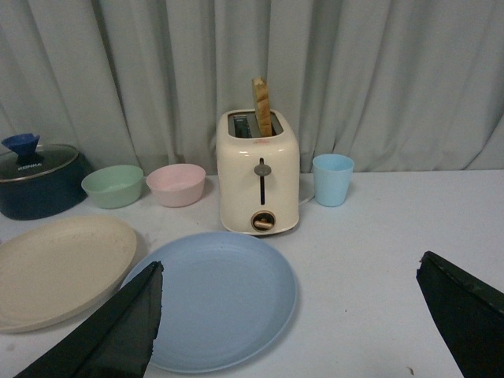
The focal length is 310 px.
Query: Moving forward 40 cm along where it's aimed, does the hand stay short of the blue plate @ (230, 291)? Return a boolean.
Result: false
Query: Need to align with the blue plate @ (230, 291): what's my horizontal and vertical correction?
Result: 3.9 cm left and 25.8 cm down
